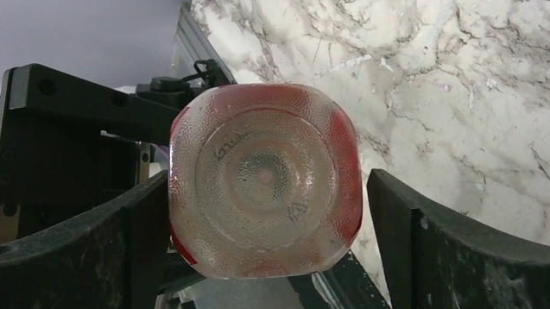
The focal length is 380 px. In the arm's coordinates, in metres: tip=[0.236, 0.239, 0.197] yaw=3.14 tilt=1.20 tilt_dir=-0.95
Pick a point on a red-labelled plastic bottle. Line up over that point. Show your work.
Red-labelled plastic bottle: pixel (266, 178)
Spot straight below the gripper: (505, 151)
Gap right in the picture ≈ 0.021 m (measured parallel to the ground, though from here the point appears left of the landing spot)
Gap up in the picture ≈ 0.003 m
Picture right, in the arm's axes = (cos(yaw), sin(yaw)) = (cos(3.14), sin(3.14)) = (-1.000, 0.002)
Picture up, in the arm's axes = (-sin(yaw), cos(yaw)) = (-0.002, -1.000)
Move = gap right × picture right + gap up × picture up = 0.021 × (-1.000, 0.002) + 0.003 × (-0.002, -1.000) = (-0.021, -0.003) m
New position = tip + move = (0.236, 0.239) + (-0.021, -0.003) = (0.215, 0.236) m
Length of the move = √((-0.021)² + (-0.003)²) = 0.021 m
Lined up to begin with (within 0.02 m)? 0.021 ≥ 0.02, so no
